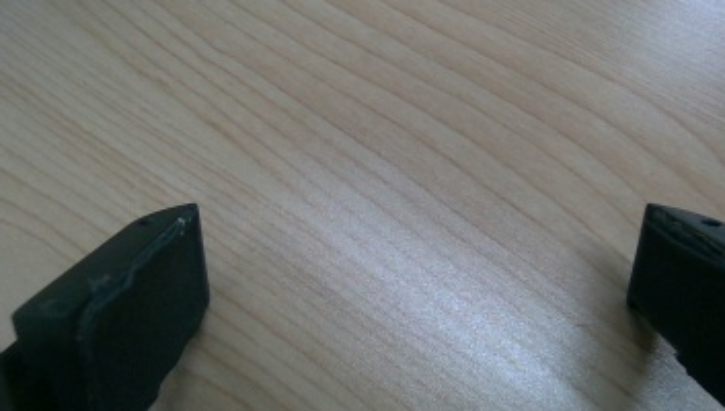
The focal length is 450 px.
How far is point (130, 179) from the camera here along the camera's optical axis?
0.11 metres

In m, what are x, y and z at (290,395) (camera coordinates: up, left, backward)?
(-0.038, 0.014, -0.091)

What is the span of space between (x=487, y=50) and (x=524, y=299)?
73 millimetres

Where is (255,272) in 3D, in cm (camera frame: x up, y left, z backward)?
(-1.5, 2.4, -10.2)

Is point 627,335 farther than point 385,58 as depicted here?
No

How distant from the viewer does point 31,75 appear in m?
0.13

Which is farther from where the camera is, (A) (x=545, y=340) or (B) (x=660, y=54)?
(B) (x=660, y=54)

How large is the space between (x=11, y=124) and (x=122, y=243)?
0.08 meters

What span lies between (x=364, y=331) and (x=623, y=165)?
77 millimetres

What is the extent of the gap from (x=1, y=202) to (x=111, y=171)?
0.087ft

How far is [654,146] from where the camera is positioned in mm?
112

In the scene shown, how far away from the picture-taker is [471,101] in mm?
120

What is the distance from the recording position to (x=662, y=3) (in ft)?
0.44

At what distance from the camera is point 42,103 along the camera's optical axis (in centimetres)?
12.5

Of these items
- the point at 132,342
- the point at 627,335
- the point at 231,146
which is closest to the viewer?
the point at 132,342

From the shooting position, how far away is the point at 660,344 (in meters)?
0.09

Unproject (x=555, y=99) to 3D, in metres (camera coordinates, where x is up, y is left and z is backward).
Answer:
(0.029, -0.053, -0.120)

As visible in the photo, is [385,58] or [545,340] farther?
[385,58]

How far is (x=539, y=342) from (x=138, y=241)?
0.259ft

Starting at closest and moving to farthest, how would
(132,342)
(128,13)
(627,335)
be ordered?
(132,342)
(627,335)
(128,13)

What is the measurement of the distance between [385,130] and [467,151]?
0.02 m

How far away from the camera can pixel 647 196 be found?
0.349 feet

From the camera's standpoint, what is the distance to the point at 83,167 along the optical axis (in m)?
0.12
